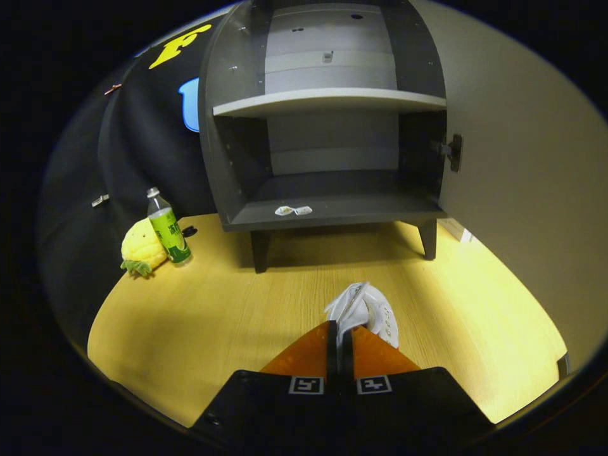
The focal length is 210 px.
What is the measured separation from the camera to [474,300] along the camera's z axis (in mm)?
191

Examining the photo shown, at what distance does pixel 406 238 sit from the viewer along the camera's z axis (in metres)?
0.34

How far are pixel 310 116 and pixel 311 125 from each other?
2.4 cm

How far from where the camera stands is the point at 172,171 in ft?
1.79

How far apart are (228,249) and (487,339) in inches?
17.26

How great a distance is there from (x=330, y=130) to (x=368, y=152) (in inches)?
4.00

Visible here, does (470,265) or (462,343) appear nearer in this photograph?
(462,343)

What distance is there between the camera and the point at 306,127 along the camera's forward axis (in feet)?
1.30

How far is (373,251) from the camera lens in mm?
322

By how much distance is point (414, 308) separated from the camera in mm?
208

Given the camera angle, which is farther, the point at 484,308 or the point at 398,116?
the point at 398,116

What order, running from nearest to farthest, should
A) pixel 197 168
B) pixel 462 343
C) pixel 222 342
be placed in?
pixel 462 343, pixel 222 342, pixel 197 168

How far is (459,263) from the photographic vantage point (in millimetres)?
259

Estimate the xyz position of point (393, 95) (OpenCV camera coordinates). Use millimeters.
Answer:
(95, -183, 181)

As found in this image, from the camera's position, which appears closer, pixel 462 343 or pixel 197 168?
pixel 462 343

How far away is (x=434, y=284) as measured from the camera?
23.5 cm

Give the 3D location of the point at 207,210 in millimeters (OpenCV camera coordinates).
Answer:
(-319, -67, 629)

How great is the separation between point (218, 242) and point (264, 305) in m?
0.21

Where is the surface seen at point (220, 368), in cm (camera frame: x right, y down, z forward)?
(-10.5, 17.4, 16.4)

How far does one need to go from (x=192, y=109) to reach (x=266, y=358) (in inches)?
27.33

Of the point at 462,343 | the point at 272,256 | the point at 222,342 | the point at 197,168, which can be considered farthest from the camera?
the point at 197,168

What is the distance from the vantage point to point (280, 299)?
10.04 inches

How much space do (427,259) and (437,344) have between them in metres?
0.17
